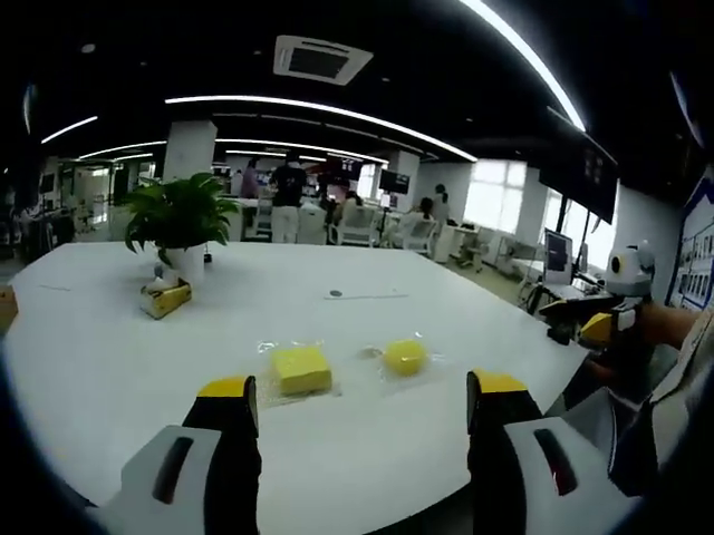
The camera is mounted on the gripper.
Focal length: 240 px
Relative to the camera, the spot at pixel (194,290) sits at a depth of 0.55m.
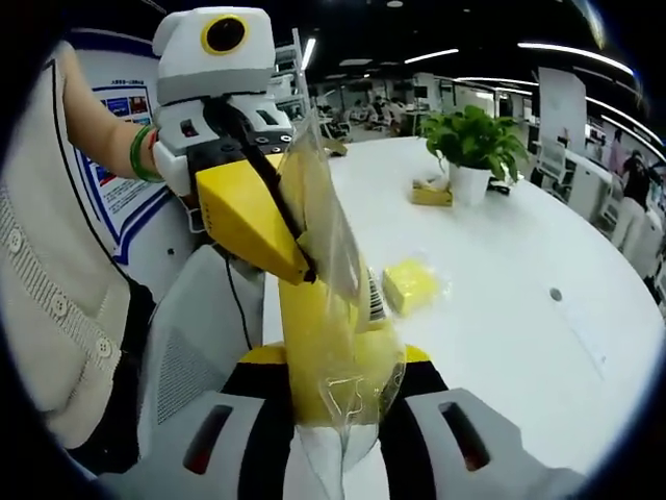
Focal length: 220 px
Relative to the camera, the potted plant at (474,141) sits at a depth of 0.46m.
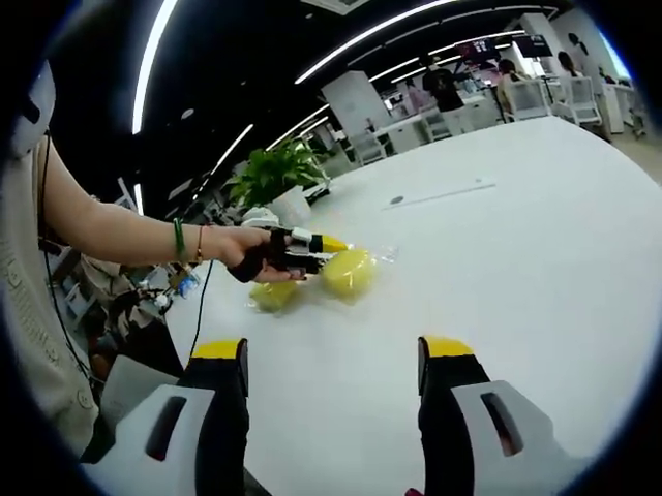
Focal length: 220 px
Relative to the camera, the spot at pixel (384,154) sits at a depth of 3.07m.
